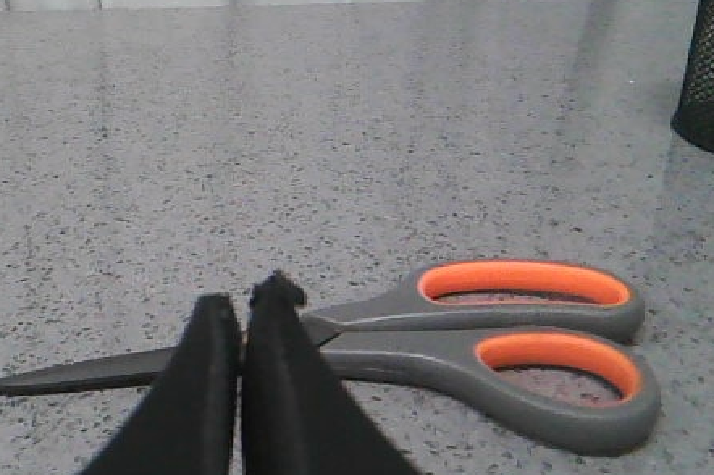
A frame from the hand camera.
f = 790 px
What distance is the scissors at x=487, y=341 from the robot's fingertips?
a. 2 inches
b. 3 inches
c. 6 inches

c

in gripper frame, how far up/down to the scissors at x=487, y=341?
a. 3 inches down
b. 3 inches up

a

